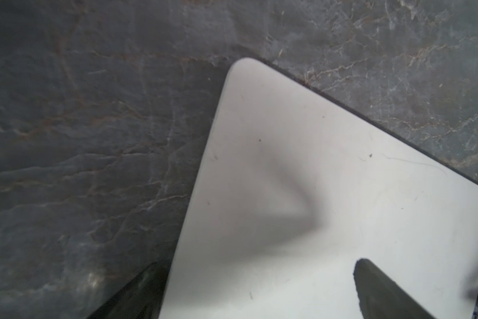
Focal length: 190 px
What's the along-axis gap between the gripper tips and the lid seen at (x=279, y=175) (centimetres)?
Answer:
3.5cm
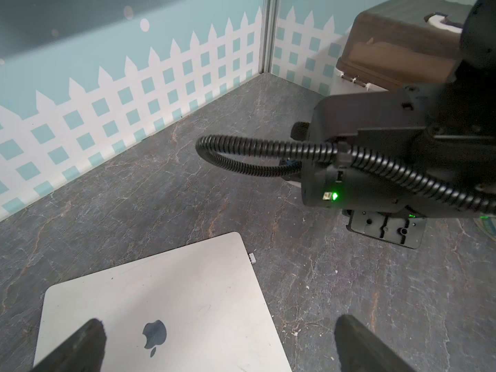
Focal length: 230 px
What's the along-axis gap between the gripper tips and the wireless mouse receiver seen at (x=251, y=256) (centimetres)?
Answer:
22.8cm
